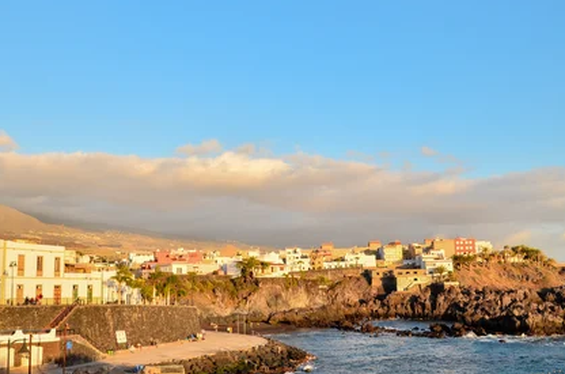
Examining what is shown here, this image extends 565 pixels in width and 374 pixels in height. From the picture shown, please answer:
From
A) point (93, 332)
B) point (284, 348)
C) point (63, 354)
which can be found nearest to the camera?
point (63, 354)

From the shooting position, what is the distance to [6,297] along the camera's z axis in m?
48.4

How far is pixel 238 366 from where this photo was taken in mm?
48770

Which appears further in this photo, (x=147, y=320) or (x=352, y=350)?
(x=352, y=350)

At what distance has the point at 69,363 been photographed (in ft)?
128

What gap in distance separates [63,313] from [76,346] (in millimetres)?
6827

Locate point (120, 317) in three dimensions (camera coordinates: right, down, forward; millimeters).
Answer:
(-13908, 11159, 50343)

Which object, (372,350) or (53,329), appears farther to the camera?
(372,350)

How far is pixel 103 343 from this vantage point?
47041mm

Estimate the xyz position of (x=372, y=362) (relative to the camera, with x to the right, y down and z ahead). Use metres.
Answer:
(8.35, 16.34, 56.69)

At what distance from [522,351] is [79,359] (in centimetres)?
4576

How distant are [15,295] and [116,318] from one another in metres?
8.71

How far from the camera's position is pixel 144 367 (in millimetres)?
37443

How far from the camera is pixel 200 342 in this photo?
5852 centimetres

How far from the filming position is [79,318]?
4582cm

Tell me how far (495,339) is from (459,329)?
6.87 metres

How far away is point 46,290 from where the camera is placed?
172 feet

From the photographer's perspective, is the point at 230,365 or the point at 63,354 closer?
the point at 63,354

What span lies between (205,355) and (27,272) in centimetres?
1737

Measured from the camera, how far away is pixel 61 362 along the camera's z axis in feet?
126

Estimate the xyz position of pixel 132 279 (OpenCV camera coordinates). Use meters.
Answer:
(-17.66, 10.86, 69.07)

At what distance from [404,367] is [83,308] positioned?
28.1 metres

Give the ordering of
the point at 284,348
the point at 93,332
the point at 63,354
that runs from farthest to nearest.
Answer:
1. the point at 284,348
2. the point at 93,332
3. the point at 63,354
